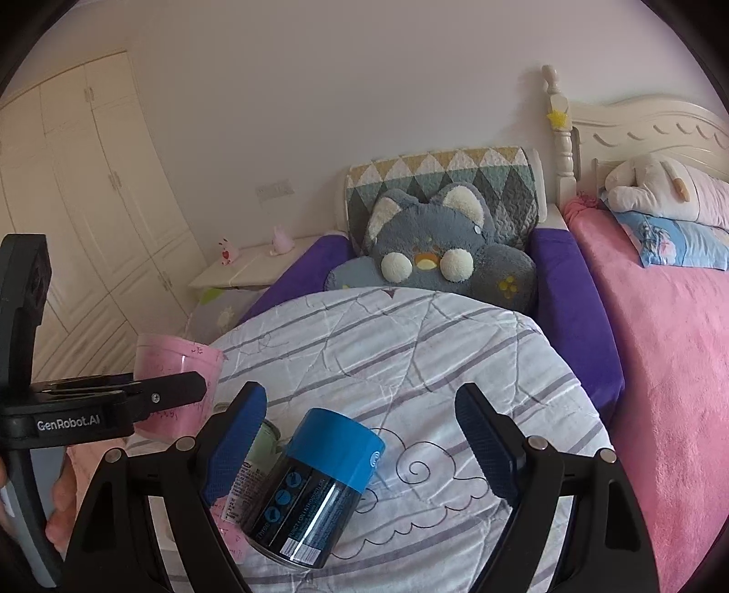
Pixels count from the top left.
Which one's further back, point <336, 138> or the grey plush cat at <432, 255>? Tell me briefly.

Point <336, 138>.

Straight-line distance, the blue-lidded dark jar at <314, 483> to point <392, 434> (inches)? Answer in a sentence.

I'd say 3.6 inches.

